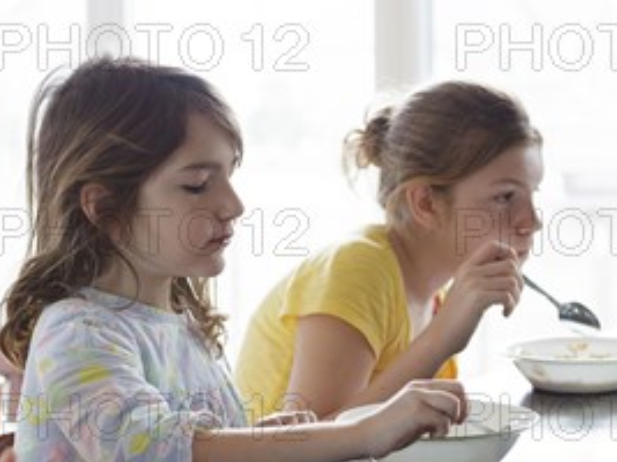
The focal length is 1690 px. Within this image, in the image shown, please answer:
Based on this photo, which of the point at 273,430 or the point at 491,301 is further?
the point at 491,301

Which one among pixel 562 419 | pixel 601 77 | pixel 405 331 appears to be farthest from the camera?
pixel 601 77

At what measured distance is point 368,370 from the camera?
2267 mm

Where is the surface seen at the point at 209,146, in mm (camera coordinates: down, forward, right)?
(-91, 1826, -107)

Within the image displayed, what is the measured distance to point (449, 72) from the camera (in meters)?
4.33

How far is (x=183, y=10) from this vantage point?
4730 mm

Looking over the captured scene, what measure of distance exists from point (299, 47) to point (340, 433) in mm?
3020

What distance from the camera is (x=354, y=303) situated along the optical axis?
7.47ft

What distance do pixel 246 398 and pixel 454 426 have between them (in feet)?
2.56

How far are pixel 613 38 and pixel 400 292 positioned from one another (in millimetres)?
1931

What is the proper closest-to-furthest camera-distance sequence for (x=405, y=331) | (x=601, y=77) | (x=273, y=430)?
1. (x=273, y=430)
2. (x=405, y=331)
3. (x=601, y=77)

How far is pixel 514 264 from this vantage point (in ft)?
6.80

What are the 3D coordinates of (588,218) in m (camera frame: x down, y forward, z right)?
(-0.03, 4.21, 0.69)

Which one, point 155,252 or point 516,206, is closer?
point 155,252

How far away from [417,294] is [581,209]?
74.0 inches

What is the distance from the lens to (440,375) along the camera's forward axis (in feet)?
8.05

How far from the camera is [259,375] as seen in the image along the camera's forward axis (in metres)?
2.42

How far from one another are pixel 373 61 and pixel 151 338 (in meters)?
2.68

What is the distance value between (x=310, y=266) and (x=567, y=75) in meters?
2.00

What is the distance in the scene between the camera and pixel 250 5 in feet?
15.2

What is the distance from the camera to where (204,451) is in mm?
1567

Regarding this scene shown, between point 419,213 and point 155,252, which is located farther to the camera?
point 419,213

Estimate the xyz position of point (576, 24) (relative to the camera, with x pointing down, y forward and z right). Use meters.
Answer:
(-0.50, 4.18, 0.65)
